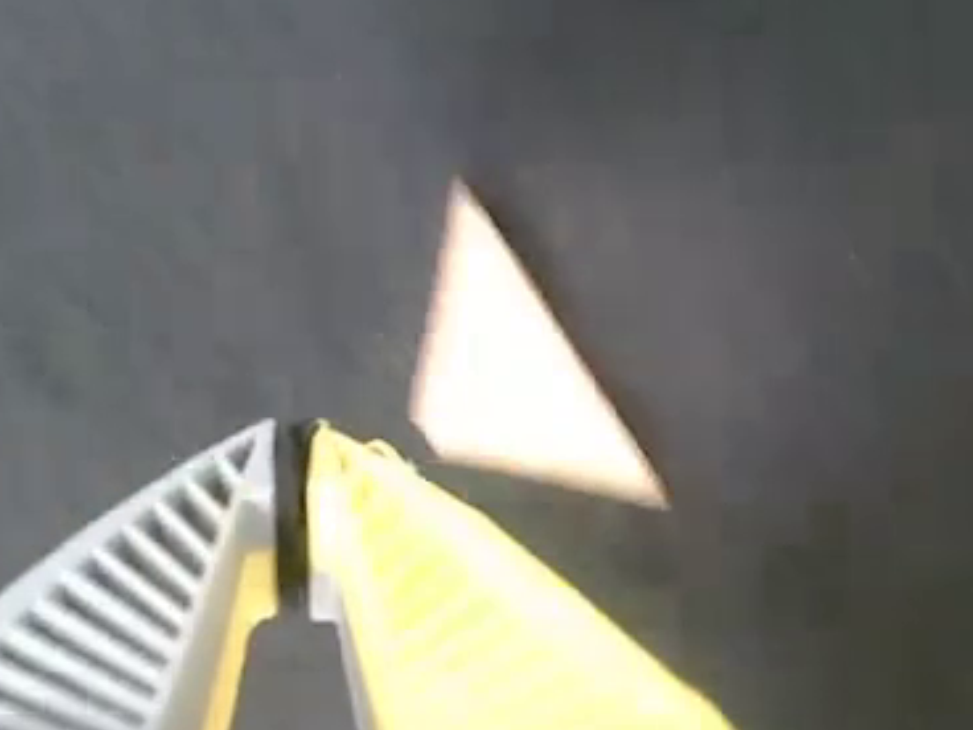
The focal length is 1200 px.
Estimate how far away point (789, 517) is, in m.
0.174
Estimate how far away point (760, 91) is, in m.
0.158
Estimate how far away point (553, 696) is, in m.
0.089
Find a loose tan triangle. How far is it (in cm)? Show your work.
Pixel: (522, 379)
Edge pixels: (421, 432), (566, 339)
Apparent size = sqrt((566 - 421)**2 + (432 - 339)**2) = 172 px
True size ~ 2.5 cm
Distance = focal length * true size / apparent size = 1200 * 2.5 / 172 = 17.4 cm
